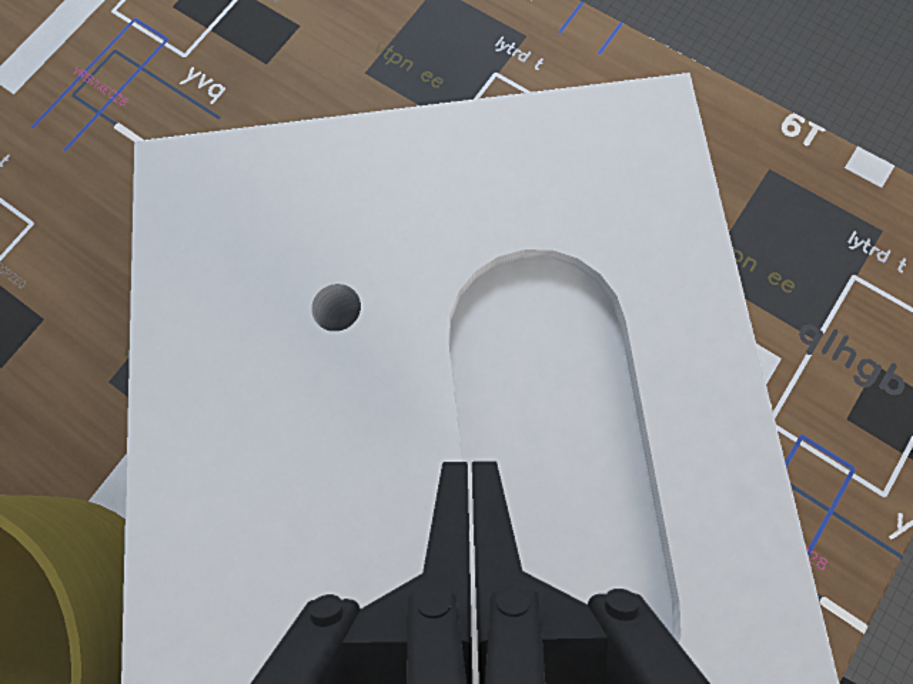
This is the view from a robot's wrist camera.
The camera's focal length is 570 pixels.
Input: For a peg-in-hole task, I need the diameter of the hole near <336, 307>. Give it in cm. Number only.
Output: 1.4
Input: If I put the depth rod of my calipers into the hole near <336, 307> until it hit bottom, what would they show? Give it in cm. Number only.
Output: 2.5
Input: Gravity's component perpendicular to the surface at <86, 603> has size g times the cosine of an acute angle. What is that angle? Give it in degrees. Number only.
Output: 89
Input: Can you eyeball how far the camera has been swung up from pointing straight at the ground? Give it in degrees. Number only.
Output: 14
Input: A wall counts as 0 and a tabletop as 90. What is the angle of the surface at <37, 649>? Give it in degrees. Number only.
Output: 90
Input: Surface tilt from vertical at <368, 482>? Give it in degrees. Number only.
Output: 90
